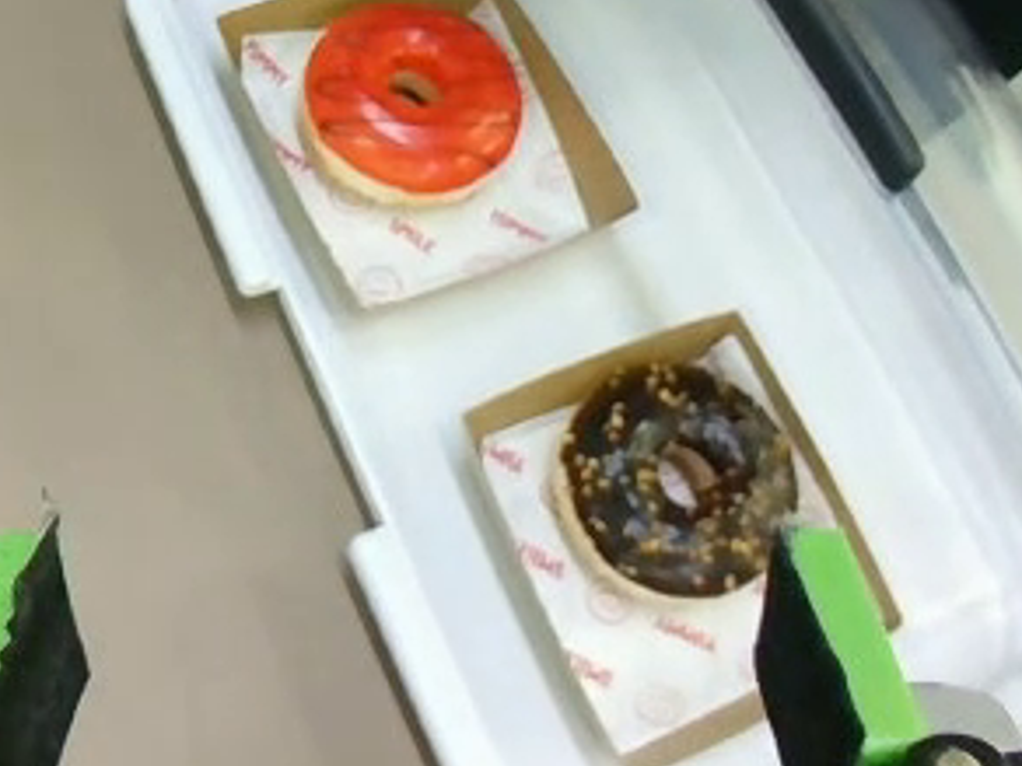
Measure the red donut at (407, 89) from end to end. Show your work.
True span ≈ 8.9 cm
Edge pixels: (302, 104), (519, 104)
Apparent span = 519 - 302 = 217 px
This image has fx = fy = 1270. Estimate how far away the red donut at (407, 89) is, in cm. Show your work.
Depth = focal length · true span / apparent span = 1270 · 8.9 / 217 = 52.1 cm
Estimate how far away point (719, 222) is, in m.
0.546
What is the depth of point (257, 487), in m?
0.451
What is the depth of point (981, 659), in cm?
46.7
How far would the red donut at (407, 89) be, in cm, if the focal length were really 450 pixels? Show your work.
Depth = focal length · true span / apparent span = 450 · 8.9 / 217 = 18.5 cm
